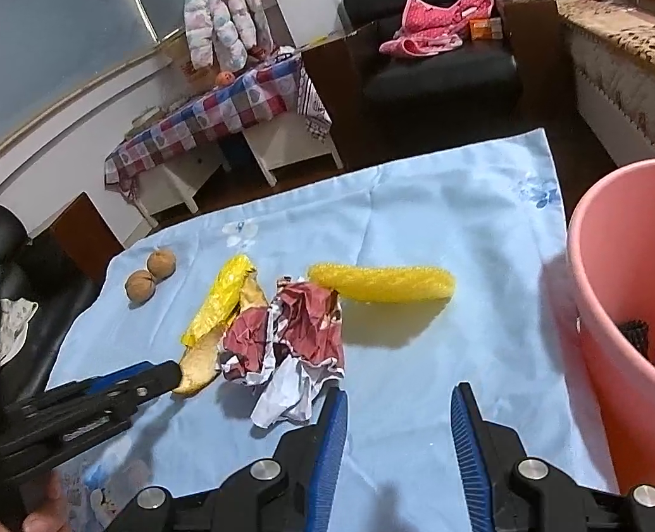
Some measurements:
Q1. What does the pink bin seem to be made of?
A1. It seems to be made of plastic.

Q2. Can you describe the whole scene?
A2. A table covered with a light blue cloth stands in a room, with walnuts, crumpled wrapping and yellow netting on it and a pink bin to its right. Black gripper jaws with blue inner pads come in from the bottom of the view. Behind the table are a black seat with pink fabric on it and a small table with a checked cloth.

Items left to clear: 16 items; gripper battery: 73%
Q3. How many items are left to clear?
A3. There are 16 items left to clear.

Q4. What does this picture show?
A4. Black grippers reach toward a table with a light blue cloth that holds two walnuts, crumpled wrappers and yellow foam netting, with a pink bin beside it.

Q5. I need to know which is nearer the camera, the point @ (197, 370) or the paper @ (295, 346).
A5. Pretty sure it's the paper.

